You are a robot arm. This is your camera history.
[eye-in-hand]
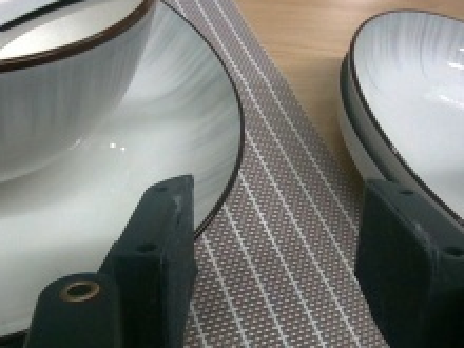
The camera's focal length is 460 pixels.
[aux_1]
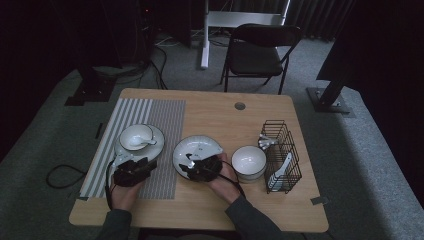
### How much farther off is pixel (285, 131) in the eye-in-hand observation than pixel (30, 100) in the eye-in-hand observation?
123mm

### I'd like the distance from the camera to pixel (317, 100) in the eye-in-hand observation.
242mm

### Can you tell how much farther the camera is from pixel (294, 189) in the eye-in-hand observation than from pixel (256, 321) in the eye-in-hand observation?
46mm

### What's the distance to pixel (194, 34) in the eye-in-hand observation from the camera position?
190mm

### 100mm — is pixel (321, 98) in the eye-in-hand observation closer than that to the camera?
no

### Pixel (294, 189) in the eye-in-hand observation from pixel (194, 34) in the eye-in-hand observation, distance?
75mm

